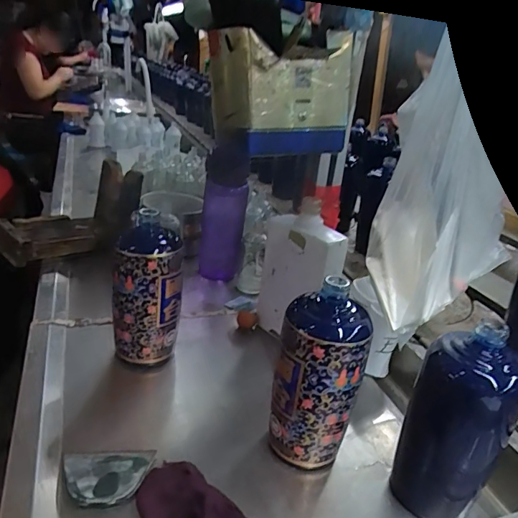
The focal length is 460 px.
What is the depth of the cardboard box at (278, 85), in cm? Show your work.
Edges: (210, 90), (349, 90)
Real size ≈ 17.6 cm
Apparent size = 349 - 210 = 139 px
Distance from the camera = focal length · real size / apparent size = 460 · 17.6 / 139 = 58.2 cm
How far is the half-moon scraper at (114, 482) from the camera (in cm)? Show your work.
Edges: (62, 467), (153, 463)
Real size ≈ 8.3 cm
Apparent size = √((153 - 62)² + (467 - 463)²) = 91 px
Distance from the camera = focal length · real size / apparent size = 460 · 8.3 / 91 = 42.0 cm
